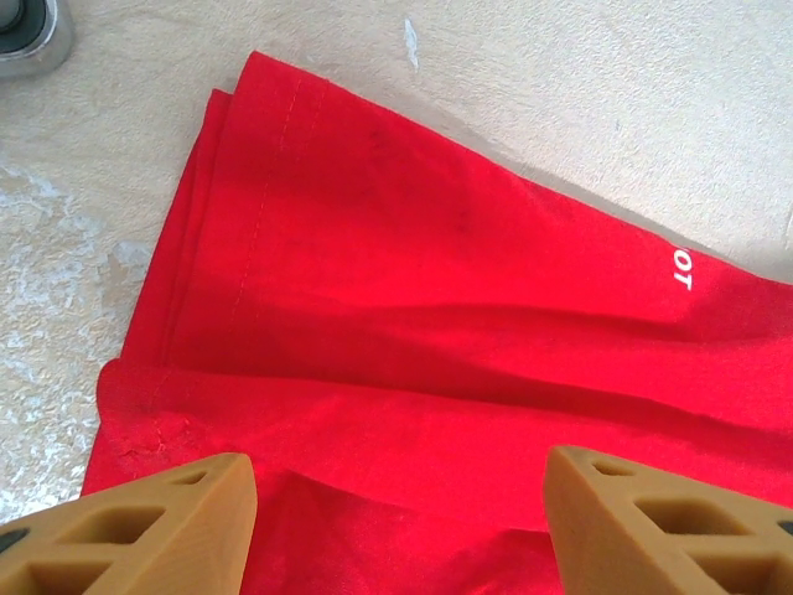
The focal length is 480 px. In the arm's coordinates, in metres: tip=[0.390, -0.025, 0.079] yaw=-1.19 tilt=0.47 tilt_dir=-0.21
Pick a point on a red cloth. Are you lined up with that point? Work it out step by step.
Red cloth: pixel (378, 315)
Where the gripper would land: (358, 413)
Error right in the picture ~ 0.009 m
Error up in the picture ~ 0.025 m
Picture right, in the arm's axes = (cos(yaw), sin(yaw)) = (cos(-1.19), sin(-1.19)) = (0.372, -0.928)
Picture up, in the arm's axes = (-sin(yaw), cos(yaw)) = (0.928, 0.372)
Move = error right * picture right + error up * picture up = 0.009 * (0.372, -0.928) + 0.025 * (0.928, 0.372) = (0.027, 0.001) m
New position = tip + move = (0.390, -0.025) + (0.027, 0.001) = (0.417, -0.024) m
Length of the move = sqrt(0.027**2 + 0.001**2) = 0.027 m
Lined up (within 0.02 m)? 0.027 >= 0.02, so no
